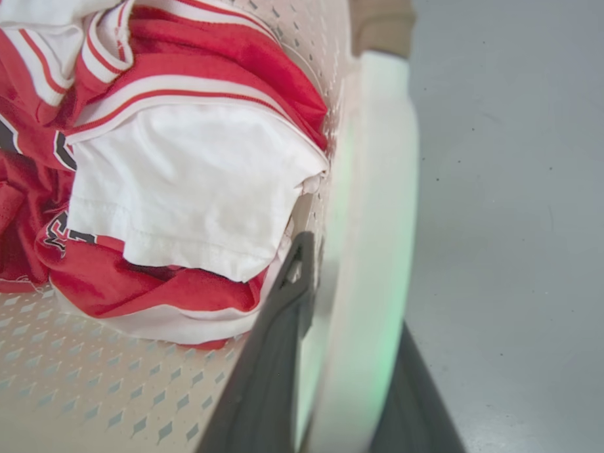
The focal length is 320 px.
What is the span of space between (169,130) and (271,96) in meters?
0.057

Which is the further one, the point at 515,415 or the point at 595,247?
the point at 515,415

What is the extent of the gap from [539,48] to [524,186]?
8.6cm

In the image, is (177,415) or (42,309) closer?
(177,415)

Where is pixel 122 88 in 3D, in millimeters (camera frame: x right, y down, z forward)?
(-93, -71, 170)

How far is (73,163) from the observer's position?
207mm

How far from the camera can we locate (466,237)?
219 millimetres

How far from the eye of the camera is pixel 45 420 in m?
0.161

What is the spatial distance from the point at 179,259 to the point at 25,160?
5.39 inches

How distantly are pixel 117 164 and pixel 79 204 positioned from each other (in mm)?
31

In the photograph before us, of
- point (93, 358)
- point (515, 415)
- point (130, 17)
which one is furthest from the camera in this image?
point (515, 415)

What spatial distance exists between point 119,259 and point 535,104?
27.2 centimetres

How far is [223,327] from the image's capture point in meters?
0.207

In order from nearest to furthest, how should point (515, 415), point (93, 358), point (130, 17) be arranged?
point (130, 17), point (93, 358), point (515, 415)

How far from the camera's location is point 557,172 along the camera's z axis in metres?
0.199

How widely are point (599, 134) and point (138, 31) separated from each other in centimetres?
27.8

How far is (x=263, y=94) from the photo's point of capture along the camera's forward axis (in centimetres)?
17.1

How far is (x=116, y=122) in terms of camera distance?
0.176 meters

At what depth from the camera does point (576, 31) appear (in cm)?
17.7

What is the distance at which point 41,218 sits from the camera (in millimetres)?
226

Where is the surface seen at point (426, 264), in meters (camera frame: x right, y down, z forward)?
(0.090, 0.028, 0.228)

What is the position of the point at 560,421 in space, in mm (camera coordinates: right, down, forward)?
(201, 152, 232)

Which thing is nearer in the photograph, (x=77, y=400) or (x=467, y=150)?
(x=77, y=400)
